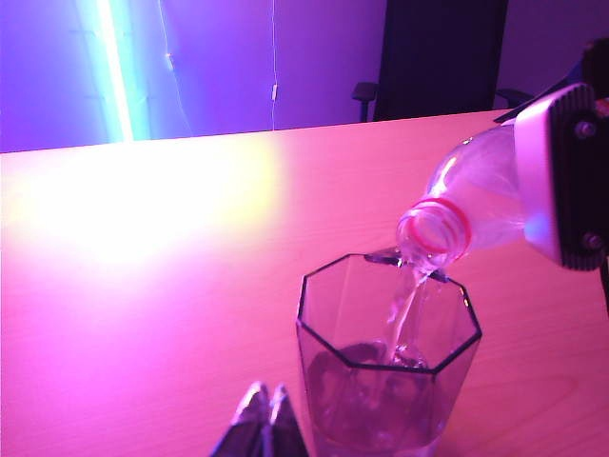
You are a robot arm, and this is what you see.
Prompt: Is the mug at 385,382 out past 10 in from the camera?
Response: No.

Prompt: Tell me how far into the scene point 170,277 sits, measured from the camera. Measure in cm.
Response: 38.1

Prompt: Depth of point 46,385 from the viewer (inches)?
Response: 11.0

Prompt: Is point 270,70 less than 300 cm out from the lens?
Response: Yes.

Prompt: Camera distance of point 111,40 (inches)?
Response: 65.7

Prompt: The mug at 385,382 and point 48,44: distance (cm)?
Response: 186.7

